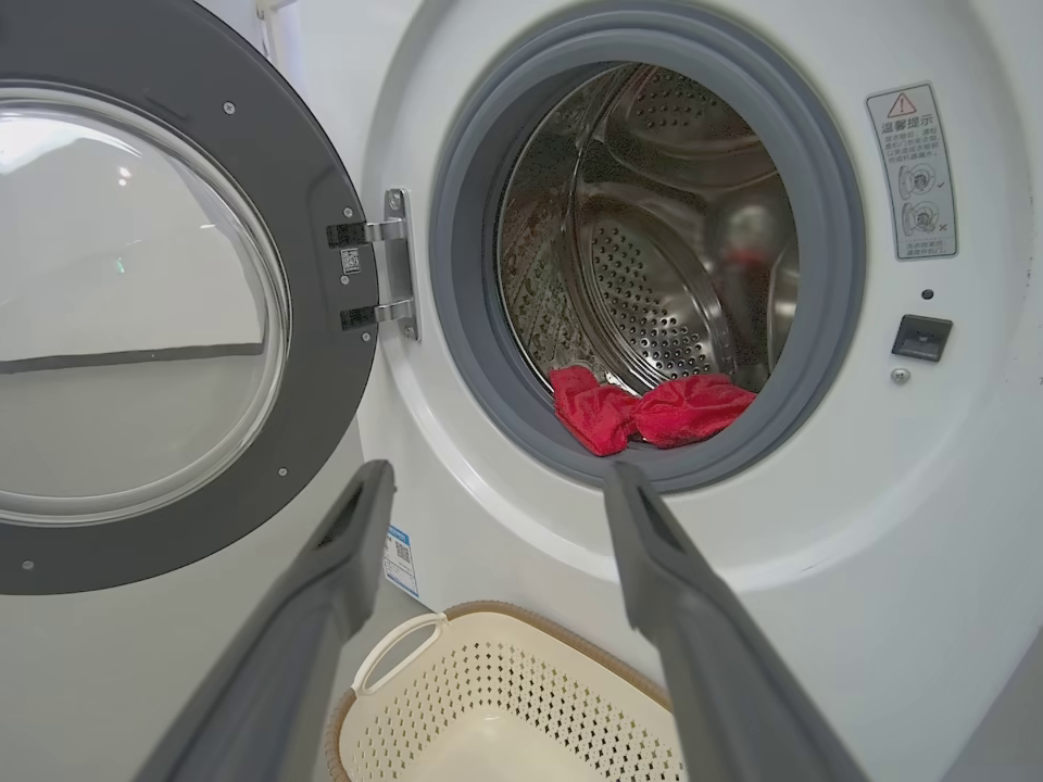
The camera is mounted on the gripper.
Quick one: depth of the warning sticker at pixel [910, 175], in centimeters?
23.7cm.
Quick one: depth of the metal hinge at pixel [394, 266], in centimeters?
49.0cm.
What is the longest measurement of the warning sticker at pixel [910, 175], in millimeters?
79mm.
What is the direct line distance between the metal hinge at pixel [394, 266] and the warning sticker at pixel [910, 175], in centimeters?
37.5cm.
